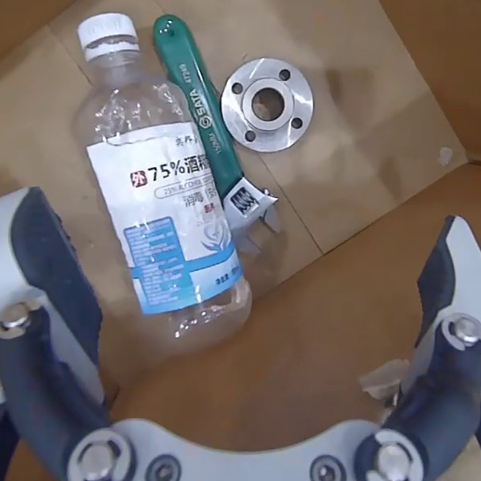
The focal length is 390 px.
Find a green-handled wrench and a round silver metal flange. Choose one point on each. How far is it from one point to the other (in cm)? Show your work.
Green-handled wrench: pixel (247, 202), depth ≈ 25.6 cm
Round silver metal flange: pixel (268, 99), depth ≈ 25.0 cm
Gap in the image plane ≈ 6.8 cm
Depth gap = 25.6 − 25.0 = 0.6 cm
Total distance = √(gap in the image plane² + depth gap²) = √(6.8² + 0.6²) = 6.8 cm
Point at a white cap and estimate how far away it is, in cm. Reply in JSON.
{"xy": [114, 24], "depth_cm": 20.7}
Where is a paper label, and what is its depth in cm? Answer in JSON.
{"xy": [164, 250], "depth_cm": 20.4}
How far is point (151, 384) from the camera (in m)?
0.254
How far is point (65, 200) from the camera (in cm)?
25.6
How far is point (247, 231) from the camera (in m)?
0.266
